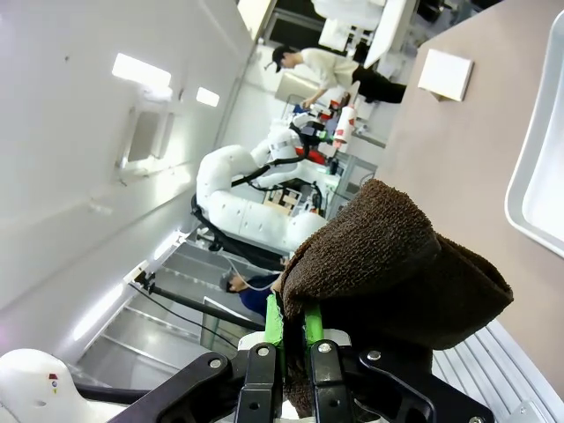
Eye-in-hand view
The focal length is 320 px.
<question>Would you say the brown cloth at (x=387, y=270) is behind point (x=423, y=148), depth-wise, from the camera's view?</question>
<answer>No.</answer>
